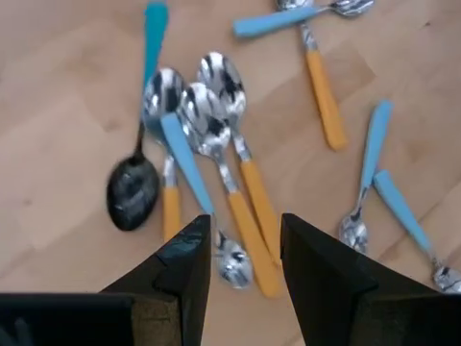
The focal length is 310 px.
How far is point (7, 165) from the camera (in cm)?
24.7
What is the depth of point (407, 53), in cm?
32.4
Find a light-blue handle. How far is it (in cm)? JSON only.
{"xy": [386, 187], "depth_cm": 29.6}
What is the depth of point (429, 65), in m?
0.33
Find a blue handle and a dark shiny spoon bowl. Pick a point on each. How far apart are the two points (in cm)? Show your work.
Blue handle: pixel (379, 119), depth ≈ 30.1 cm
Dark shiny spoon bowl: pixel (132, 191), depth ≈ 24.6 cm
Difference across the image ≈ 23.6 cm
Depth difference = 30.1 − 24.6 = 5.5 cm
Distance = √(difference across the image² + depth difference²) = √(23.6² + 5.5²) = 24.2 cm
